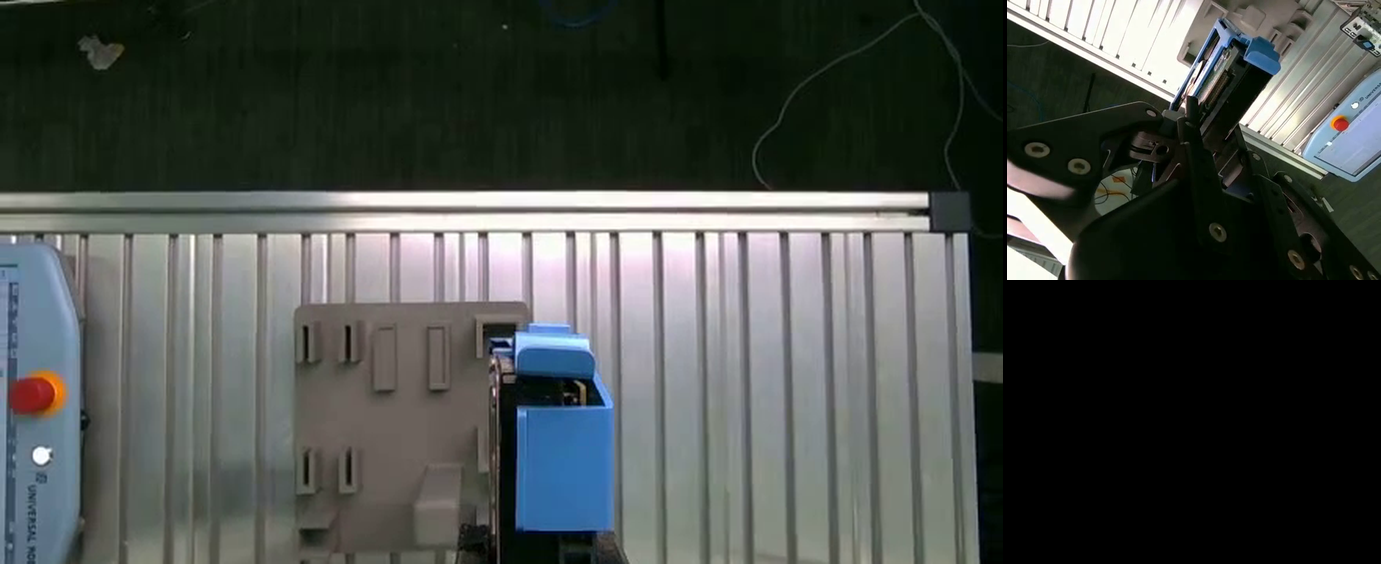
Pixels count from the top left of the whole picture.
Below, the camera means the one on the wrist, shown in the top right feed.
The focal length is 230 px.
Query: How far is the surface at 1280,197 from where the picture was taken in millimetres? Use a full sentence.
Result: The distance between the lens and the surface at 1280,197 is 96 millimeters.
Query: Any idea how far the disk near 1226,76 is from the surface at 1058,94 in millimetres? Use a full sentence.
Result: The actual distance between the disk near 1226,76 and the surface at 1058,94 is close to 1640 millimeters.
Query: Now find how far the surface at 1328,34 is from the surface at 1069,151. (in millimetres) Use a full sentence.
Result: The distance separating the surface at 1069,151 and the surface at 1328,34 is roughly 573 millimeters.
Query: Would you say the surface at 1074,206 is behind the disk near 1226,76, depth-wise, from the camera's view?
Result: no
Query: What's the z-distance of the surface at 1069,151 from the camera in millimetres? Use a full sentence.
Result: The surface at 1069,151 sits 73 millimeters from the camera.
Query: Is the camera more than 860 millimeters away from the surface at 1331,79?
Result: no
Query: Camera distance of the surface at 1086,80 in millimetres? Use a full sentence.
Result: From the lens, the surface at 1086,80 is about 1422 millimeters away.
